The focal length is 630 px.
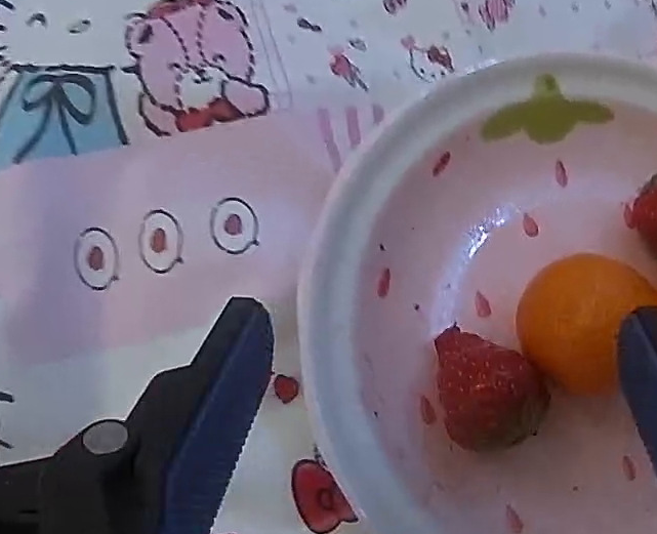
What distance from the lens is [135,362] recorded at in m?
0.181

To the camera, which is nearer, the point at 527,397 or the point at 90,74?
the point at 527,397

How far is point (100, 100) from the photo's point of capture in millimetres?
190

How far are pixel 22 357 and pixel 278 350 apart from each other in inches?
3.06

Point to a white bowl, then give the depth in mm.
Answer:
(337,252), 177 mm

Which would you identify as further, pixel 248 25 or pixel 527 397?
pixel 248 25

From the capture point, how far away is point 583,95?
0.206 m

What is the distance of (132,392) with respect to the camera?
17.9 cm

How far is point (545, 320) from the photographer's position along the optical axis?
162 mm

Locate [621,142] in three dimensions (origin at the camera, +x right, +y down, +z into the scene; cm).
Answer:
(10.7, -4.4, 21.0)

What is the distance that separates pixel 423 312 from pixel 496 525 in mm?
69

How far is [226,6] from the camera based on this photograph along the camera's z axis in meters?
0.211

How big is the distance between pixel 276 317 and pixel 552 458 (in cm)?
9.3

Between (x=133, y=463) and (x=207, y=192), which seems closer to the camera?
(x=133, y=463)

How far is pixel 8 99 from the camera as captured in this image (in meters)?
0.190

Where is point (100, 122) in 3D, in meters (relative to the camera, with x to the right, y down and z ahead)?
(-0.074, -0.043, 0.189)

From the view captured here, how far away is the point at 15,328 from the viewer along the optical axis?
173 mm

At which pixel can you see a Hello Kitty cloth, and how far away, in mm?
[132, 109], 191 mm

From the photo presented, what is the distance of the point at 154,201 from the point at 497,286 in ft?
0.364
